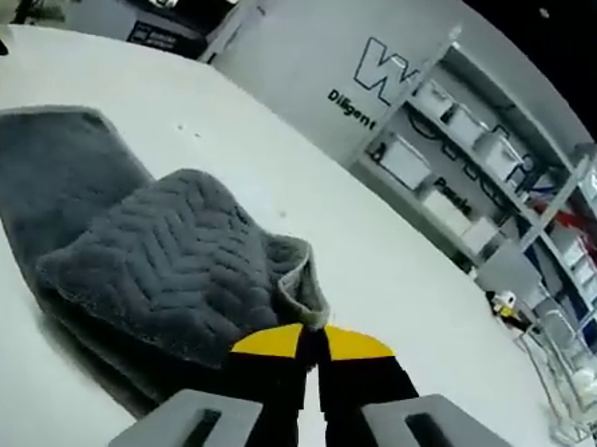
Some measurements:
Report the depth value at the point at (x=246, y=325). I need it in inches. ~4.8 in.
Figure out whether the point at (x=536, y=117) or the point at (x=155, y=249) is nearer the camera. The point at (x=155, y=249).
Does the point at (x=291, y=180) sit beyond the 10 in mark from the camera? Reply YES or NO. YES.
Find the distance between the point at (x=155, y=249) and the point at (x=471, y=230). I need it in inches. ~95.2 in.
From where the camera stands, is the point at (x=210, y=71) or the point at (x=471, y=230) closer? The point at (x=210, y=71).
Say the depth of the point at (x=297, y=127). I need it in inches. ~101.5 in.
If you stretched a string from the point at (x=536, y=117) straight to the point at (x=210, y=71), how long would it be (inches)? ~111.9 in.
